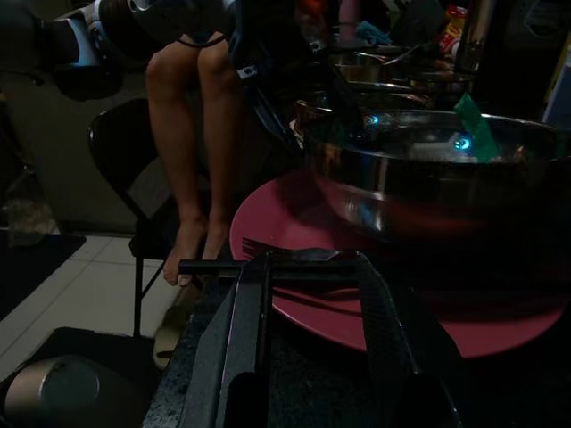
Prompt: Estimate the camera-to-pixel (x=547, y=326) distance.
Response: 16.9 centimetres

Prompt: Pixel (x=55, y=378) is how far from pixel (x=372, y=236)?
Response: 33.6 centimetres

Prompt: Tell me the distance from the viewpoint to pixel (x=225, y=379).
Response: 6.4 centimetres

